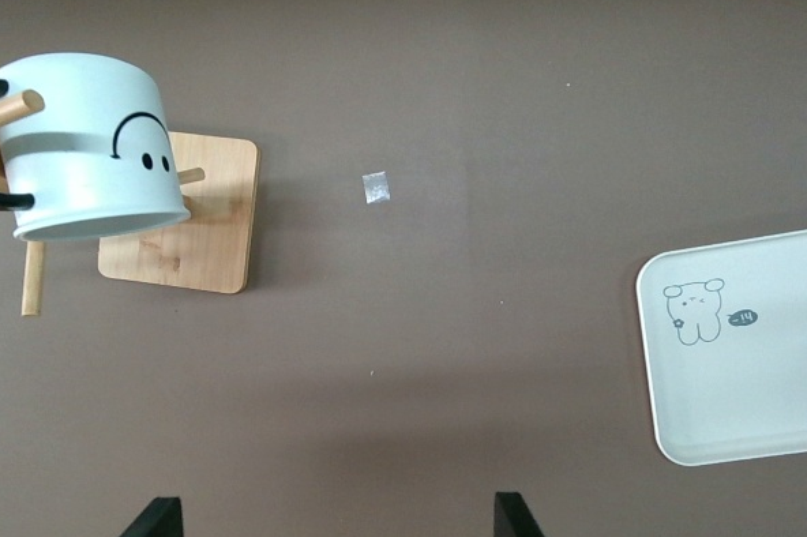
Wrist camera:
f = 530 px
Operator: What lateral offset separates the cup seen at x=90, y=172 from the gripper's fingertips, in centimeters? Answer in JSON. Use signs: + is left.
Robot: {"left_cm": 13.9}
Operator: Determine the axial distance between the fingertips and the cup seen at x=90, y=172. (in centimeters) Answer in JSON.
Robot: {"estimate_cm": 12.1}
